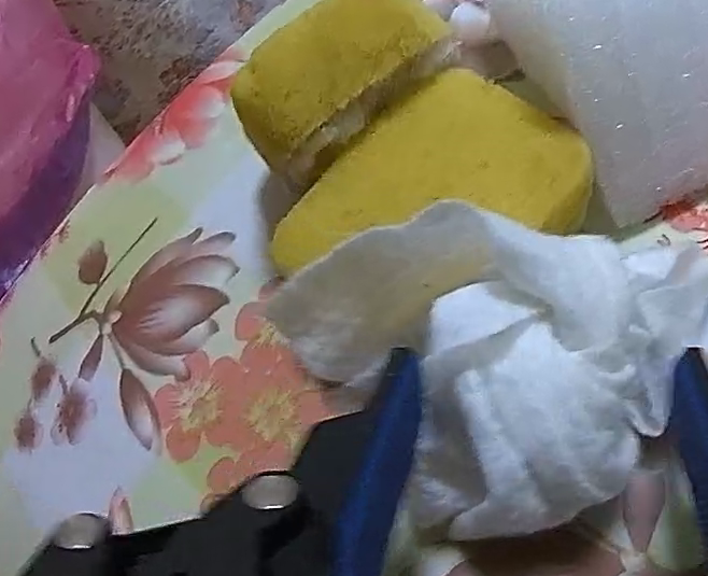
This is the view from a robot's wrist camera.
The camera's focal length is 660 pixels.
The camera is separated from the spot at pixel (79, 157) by 29.8 centimeters.
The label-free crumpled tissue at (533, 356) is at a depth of 10.1 centimeters.
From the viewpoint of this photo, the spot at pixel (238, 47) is 26.6 centimeters away.
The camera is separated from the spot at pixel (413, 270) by 10.9 centimeters.
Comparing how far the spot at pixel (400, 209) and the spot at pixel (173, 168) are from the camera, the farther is the spot at pixel (173, 168).
